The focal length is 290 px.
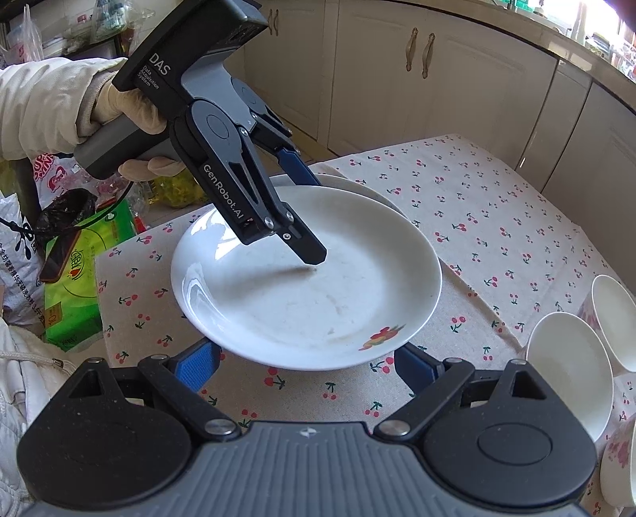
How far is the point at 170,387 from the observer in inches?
2.74

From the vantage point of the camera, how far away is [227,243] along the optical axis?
175 millimetres

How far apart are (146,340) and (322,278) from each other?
0.487 ft

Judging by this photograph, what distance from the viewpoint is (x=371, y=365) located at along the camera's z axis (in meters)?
0.20

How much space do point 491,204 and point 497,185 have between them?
2.36 inches

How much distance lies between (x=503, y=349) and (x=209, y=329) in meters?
0.23

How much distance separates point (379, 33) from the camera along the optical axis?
0.66 metres

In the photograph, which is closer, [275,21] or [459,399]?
[459,399]

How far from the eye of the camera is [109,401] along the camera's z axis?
56 mm

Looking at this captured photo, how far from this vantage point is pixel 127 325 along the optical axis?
0.696 feet

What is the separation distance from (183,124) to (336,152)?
1.14m

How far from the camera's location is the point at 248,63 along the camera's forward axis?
4.555 ft

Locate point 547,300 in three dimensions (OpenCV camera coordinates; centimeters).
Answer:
(25.2, 2.9, 23.6)

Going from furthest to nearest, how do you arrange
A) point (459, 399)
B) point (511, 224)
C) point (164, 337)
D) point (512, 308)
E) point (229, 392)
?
point (511, 224)
point (512, 308)
point (164, 337)
point (229, 392)
point (459, 399)

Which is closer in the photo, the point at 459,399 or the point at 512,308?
the point at 459,399

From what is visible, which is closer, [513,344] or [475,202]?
[513,344]

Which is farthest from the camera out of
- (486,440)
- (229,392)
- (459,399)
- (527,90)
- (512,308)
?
(527,90)

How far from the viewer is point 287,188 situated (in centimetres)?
21.2

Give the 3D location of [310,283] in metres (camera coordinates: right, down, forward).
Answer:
(0.001, 0.006, 0.167)

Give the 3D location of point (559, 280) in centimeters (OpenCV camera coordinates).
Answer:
(29.1, 0.9, 25.0)

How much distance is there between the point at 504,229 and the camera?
0.979 ft

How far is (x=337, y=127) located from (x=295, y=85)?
332 millimetres

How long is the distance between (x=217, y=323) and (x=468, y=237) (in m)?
0.27
